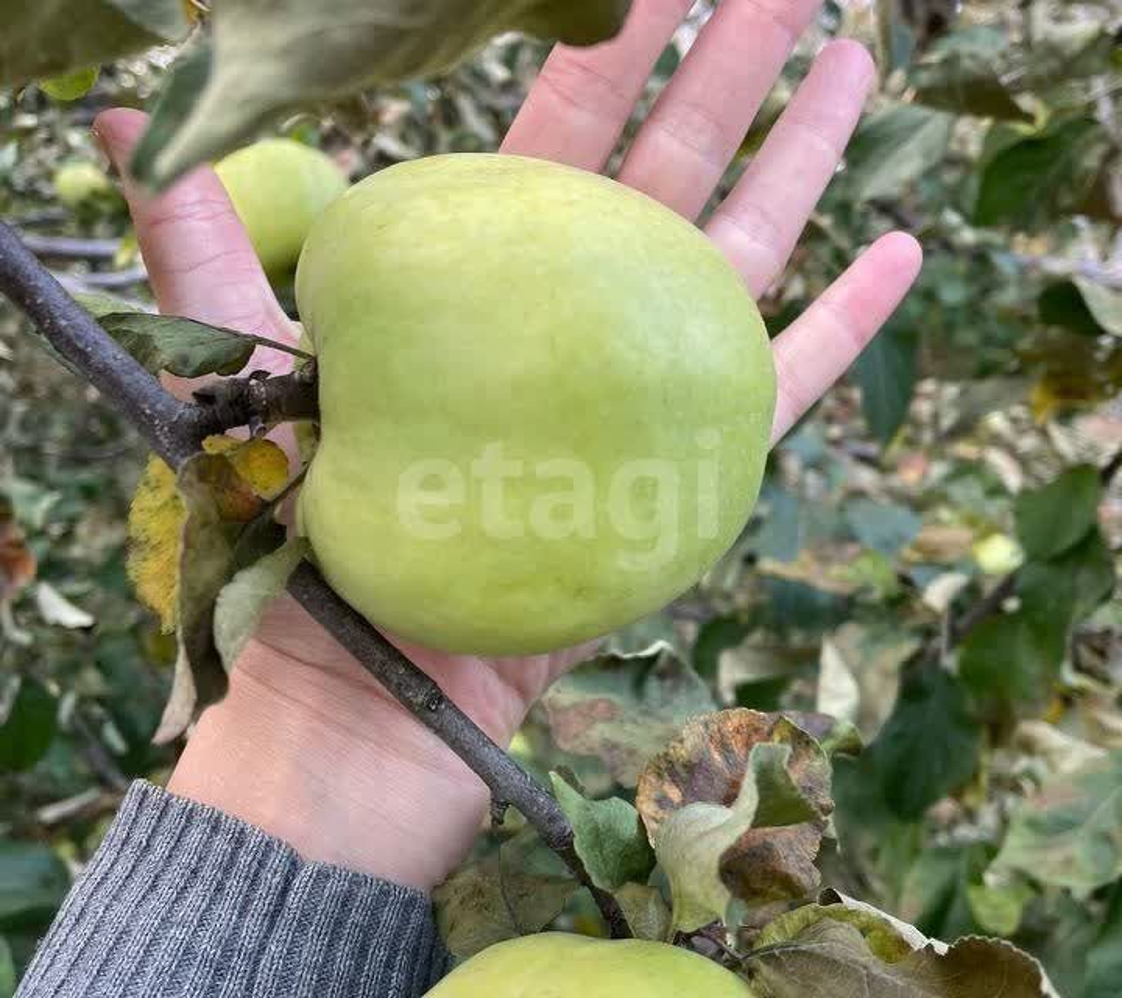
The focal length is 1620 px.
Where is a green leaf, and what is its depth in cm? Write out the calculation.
Pixel: (882, 962)
Opposite edges: (751, 953), (1044, 978)
Apparent size = √((1044 − 751)² + (978 − 953)²) = 294 px
Real size ≈ 5.6 cm
Distance from the camera = focal length × real size / apparent size = 1620 × 5.6 / 294 = 30.9 cm
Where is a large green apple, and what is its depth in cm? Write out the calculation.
Pixel: (525, 403)
Opposite edges: (465, 155), (577, 641)
Apparent size = √((577 − 465)² + (641 − 155)²) = 499 px
Real size ≈ 9.5 cm
Distance from the camera = focal length × real size / apparent size = 1620 × 9.5 / 499 = 30.8 cm
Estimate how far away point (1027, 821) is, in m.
0.507
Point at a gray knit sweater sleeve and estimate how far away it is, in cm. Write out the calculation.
Pixel: (228, 917)
Opposite edges: (66, 902), (437, 936)
Apparent size = √((437 − 66)² + (936 − 902)²) = 373 px
Real size ≈ 8.4 cm
Distance from the camera = focal length × real size / apparent size = 1620 × 8.4 / 373 = 36.5 cm
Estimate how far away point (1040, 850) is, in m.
0.498
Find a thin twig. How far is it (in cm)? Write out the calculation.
Pixel: (448, 724)
Opposite edges: (295, 571), (628, 933)
Apparent size = √((628 − 295)² + (933 − 571)²) = 492 px
Real size ≈ 9.8 cm
Distance from the camera = focal length × real size / apparent size = 1620 × 9.8 / 492 = 32.3 cm
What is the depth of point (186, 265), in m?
0.419
